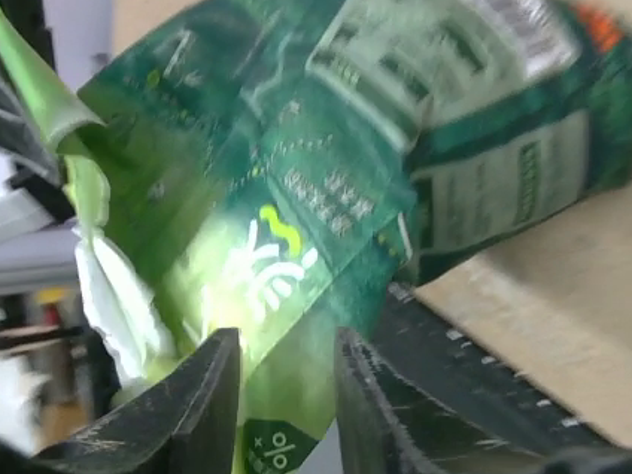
Looking through the camera, the surface at (x=549, y=303) is about 10.5 inches away.
Looking through the camera, the surface at (x=294, y=453) is about 6.5 inches away.
Looking through the camera, the surface at (x=60, y=279) is about 32.8 inches away.
